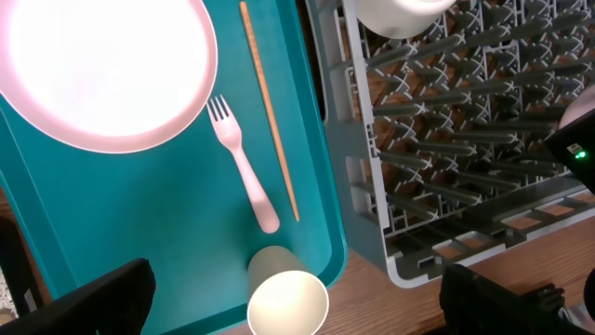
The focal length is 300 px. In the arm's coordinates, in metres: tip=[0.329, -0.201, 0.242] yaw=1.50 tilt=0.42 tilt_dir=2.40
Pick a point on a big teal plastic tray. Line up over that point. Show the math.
Big teal plastic tray: at (140, 223)
Going straight down, the gripper lands at: (237, 170)
Offset right in the image ≈ -0.099 m
Offset up in the image ≈ -0.053 m
Image right, in the arm's axes = (cos(yaw), sin(yaw)) = (cos(1.50), sin(1.50)) = (0.071, 0.997)
Image up, in the arm's axes = (-sin(yaw), cos(yaw)) = (-0.997, 0.071)
Move = offset right × image right + offset up × image up = -0.099 × (0.071, 0.997) + (-0.053) × (-0.997, 0.071) = (0.046, -0.102) m
New position = tip + move = (0.329, -0.201) + (0.046, -0.102) = (0.375, -0.303) m
Length of the move = √(0.046² + (-0.102)²) = 0.112 m
Lined up already (within 0.02 m)? 0.112 ≥ 0.02, so no
